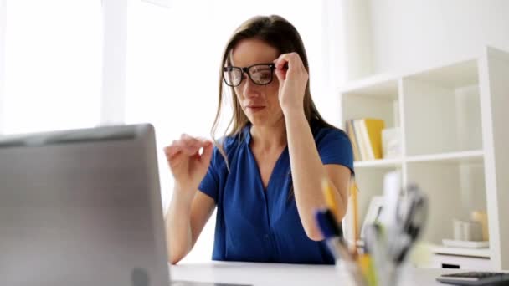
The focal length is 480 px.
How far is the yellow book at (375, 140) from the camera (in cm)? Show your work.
Edge pixels: (374, 118), (374, 158)
True size across the view ~ 23.4 cm
Size in pixels = 158 - 118 = 40 px
Depth = focal length * true size / size in pixels = 480 * 23.4 / 40 = 280.8 cm
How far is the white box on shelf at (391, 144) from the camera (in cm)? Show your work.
Edge pixels: (391, 127), (392, 157)
True size across the view ~ 17.0 cm
Size in pixels = sqrt((392 - 391)**2 + (157 - 127)**2) = 30 px
Depth = focal length * true size / size in pixels = 480 * 17.0 / 30 = 272.0 cm
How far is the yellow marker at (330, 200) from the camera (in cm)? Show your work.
Edge pixels: (327, 178), (338, 222)
True size across the view ~ 4.3 cm
Size in pixels = sqrt((338 - 327)**2 + (222 - 178)**2) = 45 px
Depth = focal length * true size / size in pixels = 480 * 4.3 / 45 = 45.9 cm
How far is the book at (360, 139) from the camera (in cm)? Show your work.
Edge pixels: (357, 119), (365, 160)
True size across the view ~ 24.6 cm
Size in pixels = sqrt((365 - 357)**2 + (160 - 119)**2) = 42 px
Depth = focal length * true size / size in pixels = 480 * 24.6 / 42 = 281.1 cm
